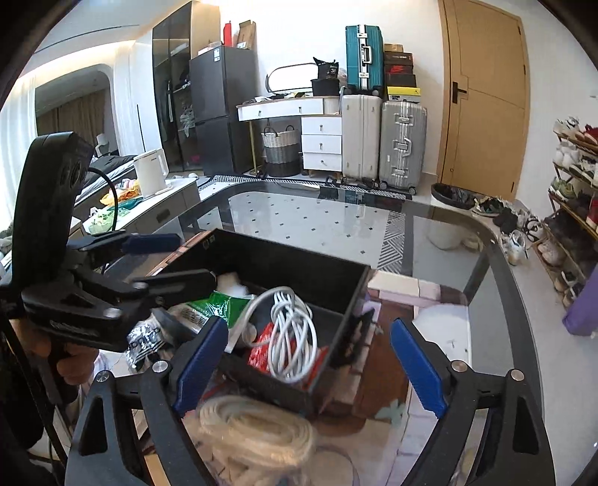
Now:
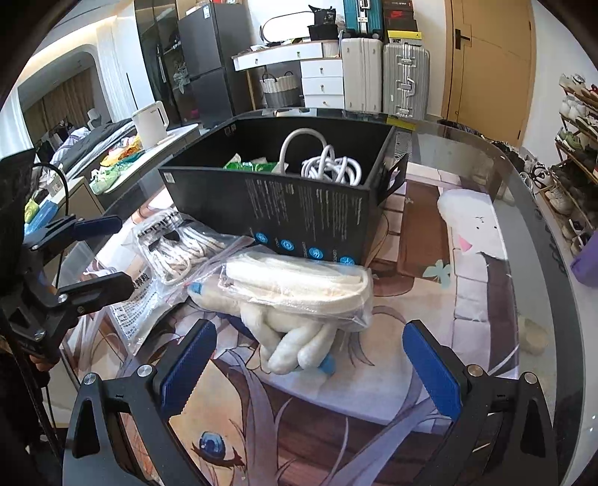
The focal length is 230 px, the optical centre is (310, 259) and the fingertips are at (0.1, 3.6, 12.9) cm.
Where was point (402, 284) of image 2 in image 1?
[354, 424]
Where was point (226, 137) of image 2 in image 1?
[204, 249]
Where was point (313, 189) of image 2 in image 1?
[268, 378]
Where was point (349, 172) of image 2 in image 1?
[305, 351]
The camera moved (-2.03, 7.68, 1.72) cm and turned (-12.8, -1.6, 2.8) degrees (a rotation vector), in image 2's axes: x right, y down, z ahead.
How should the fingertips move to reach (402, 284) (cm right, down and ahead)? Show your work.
In image 1: (354, 424)
Lens distortion: too large to triangulate
Depth by eye ≈ 15.0 cm
Right of the camera ≈ 6.4 cm
Down from the camera ≈ 1.7 cm
Offset = (right, down, depth) − fingertips = (6.4, 1.7, 15.0) − (0.1, 3.6, 12.9) = (6.3, -1.9, 2.1) cm
Would the fingertips close on that exact spot? no
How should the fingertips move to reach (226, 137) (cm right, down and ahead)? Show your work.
In image 1: (204, 249)
Lens distortion: too large to triangulate
Depth by eye ≈ 21.3 cm
Right of the camera ≈ -9.2 cm
Down from the camera ≈ -13.4 cm
Offset = (right, down, depth) − fingertips = (-9.2, -13.4, 21.3) − (0.1, 3.6, 12.9) = (-9.3, -17.0, 8.4) cm
Would the fingertips close on that exact spot? no
